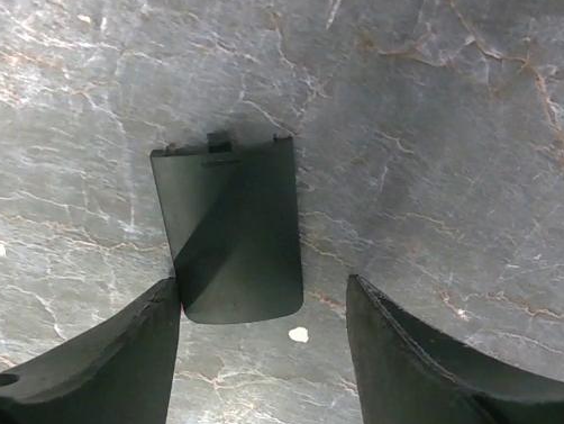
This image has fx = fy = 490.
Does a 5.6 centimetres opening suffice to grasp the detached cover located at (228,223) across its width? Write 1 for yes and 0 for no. 1
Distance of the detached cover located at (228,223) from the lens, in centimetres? 13.8
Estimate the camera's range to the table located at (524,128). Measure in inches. 5.2
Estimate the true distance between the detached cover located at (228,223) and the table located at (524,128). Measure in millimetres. 86
